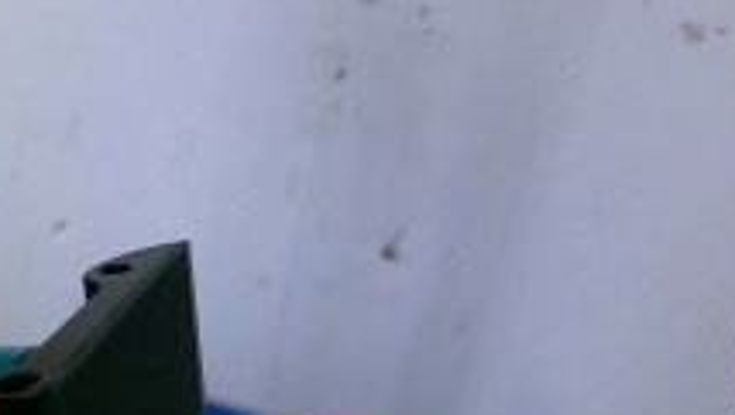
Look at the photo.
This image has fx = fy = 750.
**Question:** How far off is the spot at (685, 114) from whoever took this picture? A rough figure will do.
**Answer:** ~279mm

**Question:** The spot at (156, 87) farther than the spot at (705, 183) by? A rough figure will do.
**Answer:** ~55mm

**Question:** Find the distance between the spot at (331, 337) and the spot at (510, 279). A rough figure will do.
**Answer:** ~80mm

**Question:** distance the spot at (156, 87) and the spot at (396, 296)
A rough figure will do.
**Answer:** ~138mm

**Question:** Has the spot at (589, 200) got more than 140mm of space between it and the camera? Reply YES or NO.
**Answer:** YES

**Question:** Between the spot at (705, 183) and the spot at (685, 114), what's the distance? A rough figure will do.
**Answer:** ~27mm

**Question:** Give the depth of the spot at (510, 279) relative to the camera. A rough figure will do.
**Answer:** ~298mm

